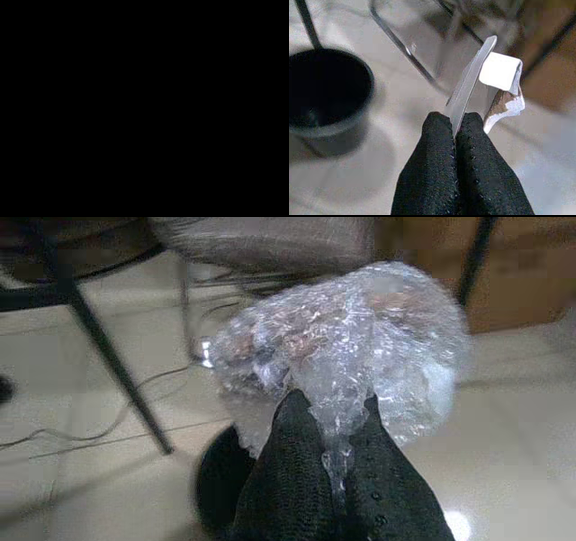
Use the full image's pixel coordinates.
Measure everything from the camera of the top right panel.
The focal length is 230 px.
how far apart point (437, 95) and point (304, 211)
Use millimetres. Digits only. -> 542
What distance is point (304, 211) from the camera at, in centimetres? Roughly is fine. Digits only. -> 61
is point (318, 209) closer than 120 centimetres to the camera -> yes
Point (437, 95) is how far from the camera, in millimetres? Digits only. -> 862
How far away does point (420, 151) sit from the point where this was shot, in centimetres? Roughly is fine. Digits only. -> 7
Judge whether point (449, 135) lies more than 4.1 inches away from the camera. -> no
